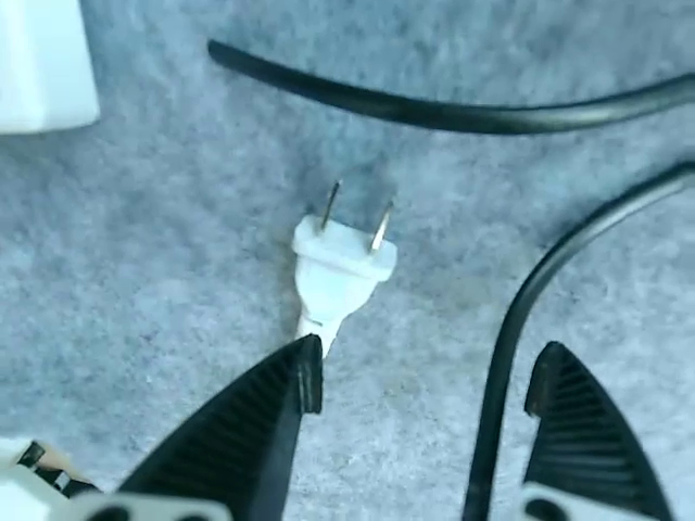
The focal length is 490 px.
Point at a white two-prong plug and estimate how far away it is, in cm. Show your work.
Position in the image: (343, 261)
Opposite edges: (295, 231), (371, 292)
Apparent size = sqrt((371 - 295)^2 + (292 - 231)^2) = 97 px
Physical size ≈ 2.5 cm
Depth = focal length * physical size / apparent size = 490 * 2.5 / 97 = 12.6 cm
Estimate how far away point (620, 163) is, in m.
0.11
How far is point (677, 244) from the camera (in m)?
0.12
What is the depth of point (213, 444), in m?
0.09
